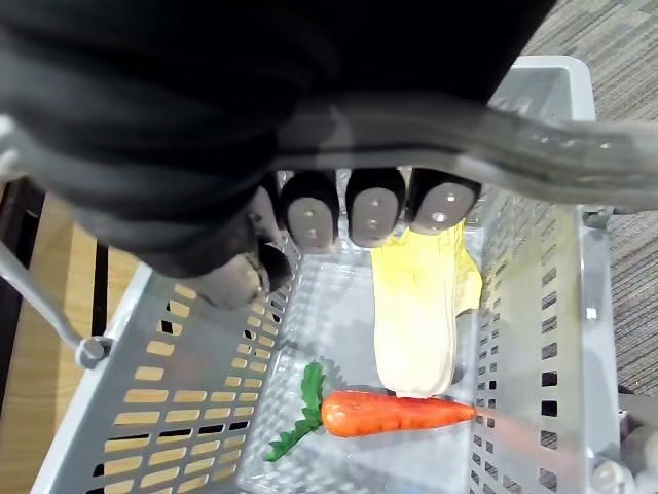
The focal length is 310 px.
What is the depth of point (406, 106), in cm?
6.5
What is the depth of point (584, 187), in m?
0.064
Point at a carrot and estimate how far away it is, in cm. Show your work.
Pixel: (353, 414)
Edge pixels: (321, 414), (474, 414)
Size in the image = 474 − 321 = 153 px
Real size ≈ 13.7 cm
Depth = focal length × real size / size in the image = 310 × 13.7 / 153 = 27.8 cm
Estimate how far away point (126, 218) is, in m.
0.062
